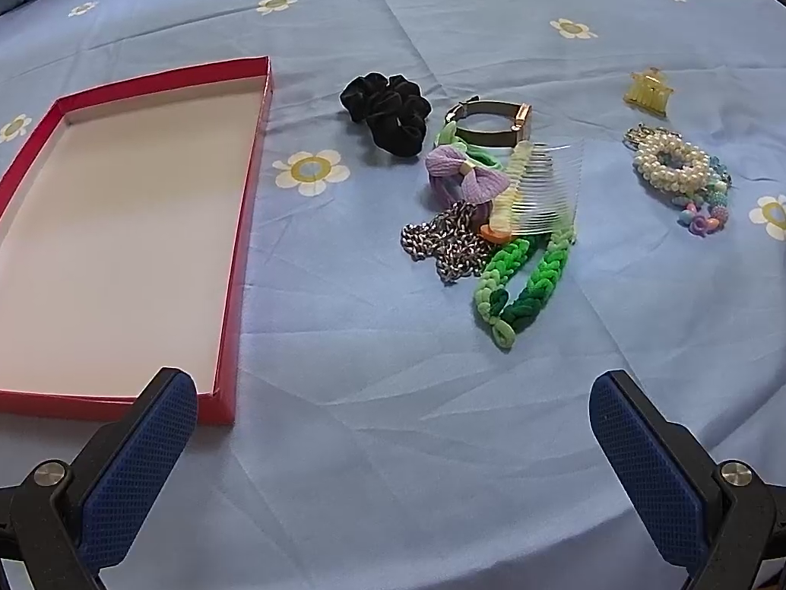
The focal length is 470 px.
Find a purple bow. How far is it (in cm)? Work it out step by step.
Position in the image: (485, 184)
Edge pixels: (426, 154), (497, 194)
Span in the image = √((497 - 426)² + (194 - 154)²) = 81 px
Real span ≈ 4.6 cm
Distance = focal length · real span / span in the image = 470 · 4.6 / 81 = 26.7 cm
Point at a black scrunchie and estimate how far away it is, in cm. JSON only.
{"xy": [392, 105], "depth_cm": 29.0}
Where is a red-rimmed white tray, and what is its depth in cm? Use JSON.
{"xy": [101, 266], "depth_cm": 24.3}
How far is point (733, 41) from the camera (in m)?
0.473
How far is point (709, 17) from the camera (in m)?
0.520
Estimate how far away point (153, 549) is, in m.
0.143
